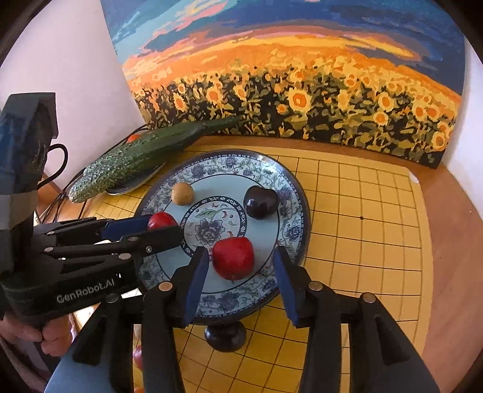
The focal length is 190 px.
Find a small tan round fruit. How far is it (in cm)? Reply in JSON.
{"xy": [181, 194], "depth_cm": 17.5}
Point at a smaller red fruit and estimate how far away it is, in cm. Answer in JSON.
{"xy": [161, 219], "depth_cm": 15.1}
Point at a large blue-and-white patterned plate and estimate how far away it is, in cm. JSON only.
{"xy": [220, 176], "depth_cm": 20.1}
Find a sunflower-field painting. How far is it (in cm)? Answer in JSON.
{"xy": [366, 74], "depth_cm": 12.5}
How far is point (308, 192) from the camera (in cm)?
17.4
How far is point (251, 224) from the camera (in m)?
0.162
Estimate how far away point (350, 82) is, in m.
0.140
